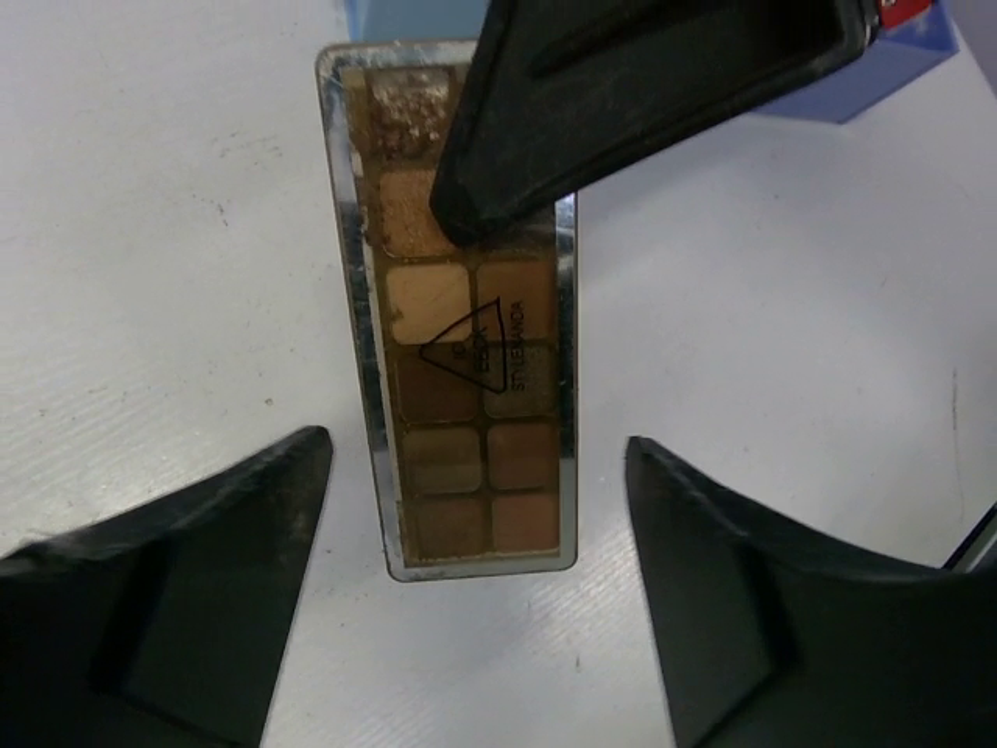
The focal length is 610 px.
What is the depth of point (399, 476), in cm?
14.8
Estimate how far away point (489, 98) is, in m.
0.115
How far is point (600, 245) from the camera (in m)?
0.324
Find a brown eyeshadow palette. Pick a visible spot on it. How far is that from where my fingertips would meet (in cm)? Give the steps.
Where the fingertips would meet: pixel (473, 448), depth ≈ 14.9 cm
Brown eyeshadow palette: pixel (461, 331), depth ≈ 13.8 cm
Ahead = object depth − fingertip depth = 13.8 − 14.9 = -1.1 cm
Right of the fingertips ≈ -0.2 cm
Down from the fingertips ≈ -2.8 cm
Straight-line distance = √(ahead² + right² + down²) = √((-1.1)² + (-0.2)² + (-2.8)²) = 3.0 cm
